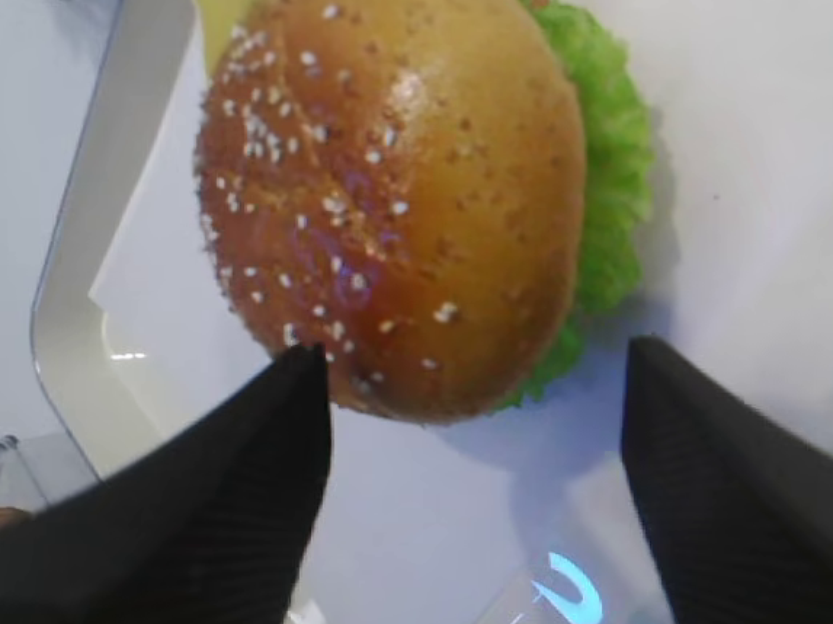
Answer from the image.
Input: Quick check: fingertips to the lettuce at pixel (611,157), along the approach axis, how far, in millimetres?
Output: Close to 46 mm.
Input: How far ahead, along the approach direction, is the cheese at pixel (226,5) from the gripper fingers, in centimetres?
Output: I'd say 7.6 cm.
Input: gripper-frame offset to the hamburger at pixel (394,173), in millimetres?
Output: Go 12 mm to the left, 41 mm up and 7 mm forward.
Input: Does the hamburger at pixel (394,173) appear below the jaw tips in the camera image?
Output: No.
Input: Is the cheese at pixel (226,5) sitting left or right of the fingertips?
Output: Left.
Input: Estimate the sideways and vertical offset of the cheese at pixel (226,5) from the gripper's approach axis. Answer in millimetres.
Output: In gripper coordinates, pointing the fingers straight at the cheese at pixel (226,5) calls for a shift of 57 mm to the left and 63 mm up.
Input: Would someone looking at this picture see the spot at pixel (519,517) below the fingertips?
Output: Yes.
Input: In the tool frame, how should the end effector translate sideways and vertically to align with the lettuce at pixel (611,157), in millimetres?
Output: To line the gripper up with the lettuce at pixel (611,157) in its own frame, it should move 30 mm to the right and 34 mm up.
